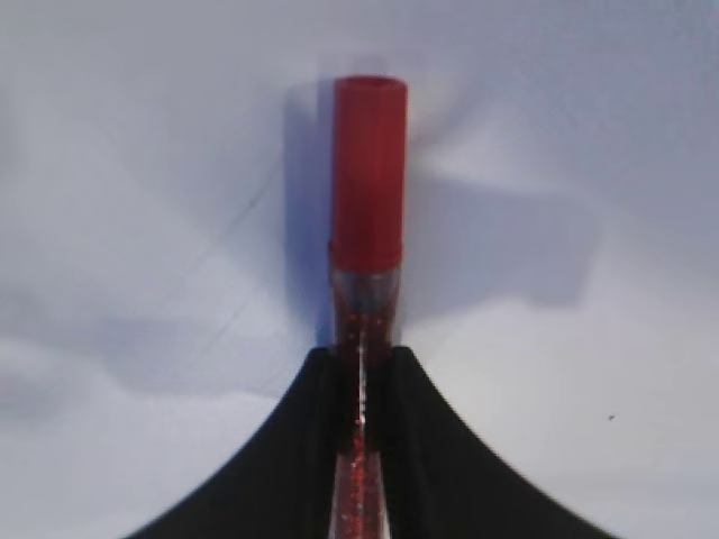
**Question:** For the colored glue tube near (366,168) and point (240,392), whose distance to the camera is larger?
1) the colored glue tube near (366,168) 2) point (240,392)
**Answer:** 2)

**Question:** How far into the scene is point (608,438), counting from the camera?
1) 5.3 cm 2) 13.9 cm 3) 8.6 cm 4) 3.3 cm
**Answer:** 2)

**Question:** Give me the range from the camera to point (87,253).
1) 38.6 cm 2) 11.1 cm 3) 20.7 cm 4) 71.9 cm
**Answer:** 2)

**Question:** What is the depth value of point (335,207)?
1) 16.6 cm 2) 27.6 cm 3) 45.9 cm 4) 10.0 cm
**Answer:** 4)

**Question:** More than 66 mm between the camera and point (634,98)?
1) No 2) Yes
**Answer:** 2)

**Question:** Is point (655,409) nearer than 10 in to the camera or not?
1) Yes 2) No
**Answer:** 1)

